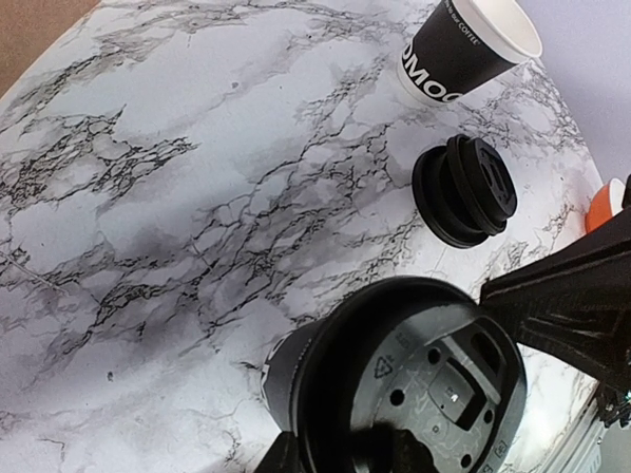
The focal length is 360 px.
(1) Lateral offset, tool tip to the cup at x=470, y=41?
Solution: Looks like 0.091 m right.
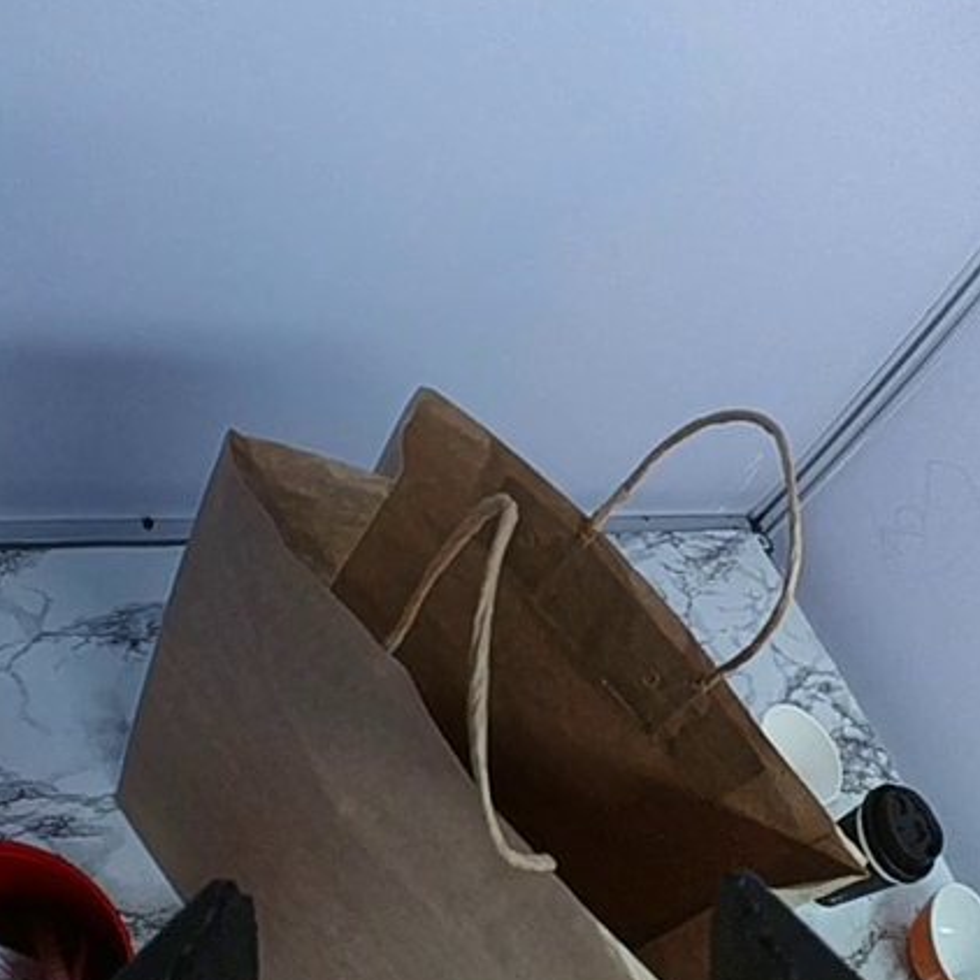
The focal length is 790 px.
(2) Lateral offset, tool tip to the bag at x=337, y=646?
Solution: Looks like 0.041 m left.
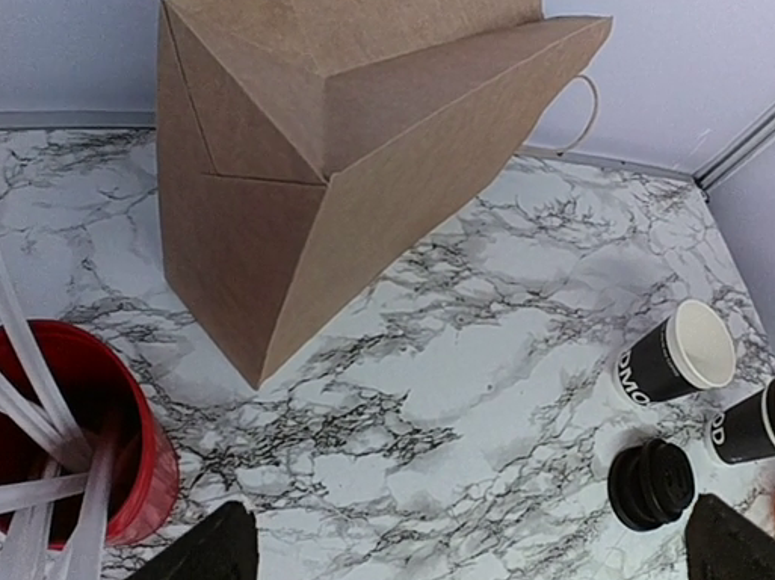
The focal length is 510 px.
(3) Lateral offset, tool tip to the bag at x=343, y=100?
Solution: Looks like 0.052 m left.
